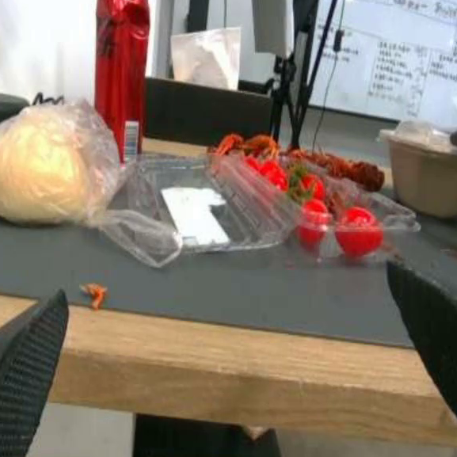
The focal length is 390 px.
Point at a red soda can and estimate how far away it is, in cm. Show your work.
Location: (123, 18)
Opposite edges: (95, 73), (144, 74)
Size in pixels = √((144 − 95)² + (74 − 73)²) = 49 px
Real size ≈ 5.2 cm
Distance = focal length × real size / size in pixels = 390 × 5.2 / 49 = 41.4 cm
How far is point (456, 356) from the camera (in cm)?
8.8
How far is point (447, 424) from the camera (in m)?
0.172
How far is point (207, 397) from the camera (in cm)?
17.2
